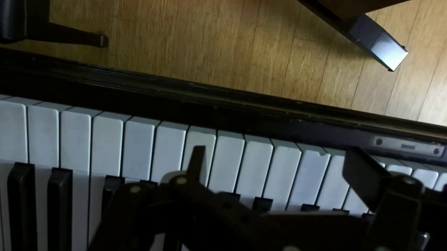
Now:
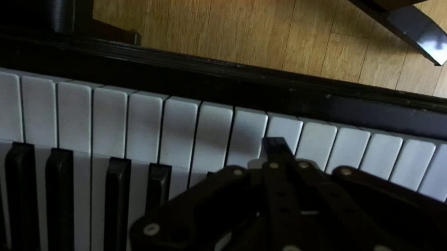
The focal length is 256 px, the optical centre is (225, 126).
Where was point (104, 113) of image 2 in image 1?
[5, 123]
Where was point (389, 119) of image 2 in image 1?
[270, 128]
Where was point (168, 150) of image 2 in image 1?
[68, 156]
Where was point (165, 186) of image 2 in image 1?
[65, 188]
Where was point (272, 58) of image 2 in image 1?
[238, 61]
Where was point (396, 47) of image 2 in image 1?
[355, 52]
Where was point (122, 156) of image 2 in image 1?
[26, 161]
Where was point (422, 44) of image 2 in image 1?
[375, 51]
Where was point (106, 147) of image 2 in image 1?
[11, 154]
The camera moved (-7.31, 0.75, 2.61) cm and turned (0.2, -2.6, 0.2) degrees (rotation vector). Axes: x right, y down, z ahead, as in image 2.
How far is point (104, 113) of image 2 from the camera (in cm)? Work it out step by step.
In image 1: (5, 123)
Lens distortion: small
With the camera's turn undone = (5, 123) rotated by (-0.2, 2.6, -0.2) degrees = (24, 125)
Disparity in x = 24 - 104 = -80 px
Pixels from centre = 24 - 225 = -201 px
Depth = (focal length * move right - pixels from centre * move ahead) / disparity = (256 * (-7.31) - (-201) * 2.61) / (-80) = (-1871.36 - (-524.61)) / (-80) = -1346.75 / (-80) = 16.8 cm
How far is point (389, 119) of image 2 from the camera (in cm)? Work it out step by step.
In image 1: (270, 128)
Lens distortion: small
With the camera's turn undone = (270, 128) rotated by (-0.2, 2.6, -0.2) degrees = (282, 129)
Disparity in x = 282 - 389 = -107 px
Pixels from centre = 282 - 225 = 57 px
Depth = (focal length * move right - pixels from centre * move ahead) / disparity = (256 * (-7.31) - 57 * 2.61) / (-107) = (-1871.36 - 148.77) / (-107) = -2020.13 / (-107) = 18.9 cm
